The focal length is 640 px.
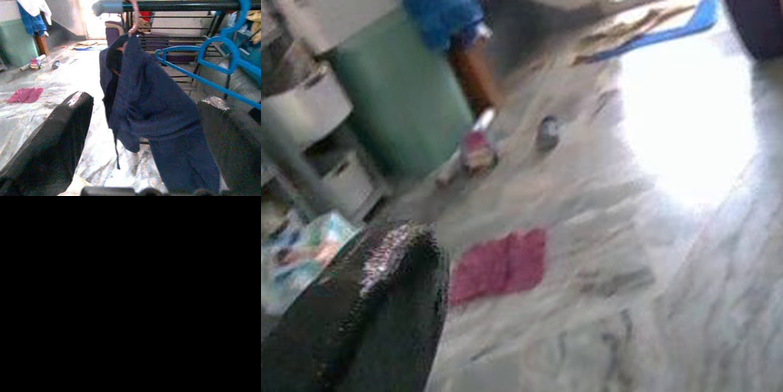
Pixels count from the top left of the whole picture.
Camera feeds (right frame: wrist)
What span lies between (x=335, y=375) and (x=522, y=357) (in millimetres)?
1239

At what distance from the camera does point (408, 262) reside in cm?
8.5

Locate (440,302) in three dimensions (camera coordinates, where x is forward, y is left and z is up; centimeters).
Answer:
(10.0, 1.2, -1.6)

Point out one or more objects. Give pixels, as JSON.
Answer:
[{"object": "green bin", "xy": [402, 81]}]

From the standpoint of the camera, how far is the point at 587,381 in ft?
3.730

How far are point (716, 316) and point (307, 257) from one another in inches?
38.44

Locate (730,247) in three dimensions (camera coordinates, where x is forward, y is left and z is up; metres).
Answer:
(1.261, -0.427, -0.105)

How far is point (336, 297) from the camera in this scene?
0.076 m

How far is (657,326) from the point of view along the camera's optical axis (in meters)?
1.170

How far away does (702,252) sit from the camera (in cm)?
128.4

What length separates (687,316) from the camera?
1160 mm

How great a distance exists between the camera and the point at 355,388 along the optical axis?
6.8 centimetres

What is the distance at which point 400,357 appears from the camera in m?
0.081
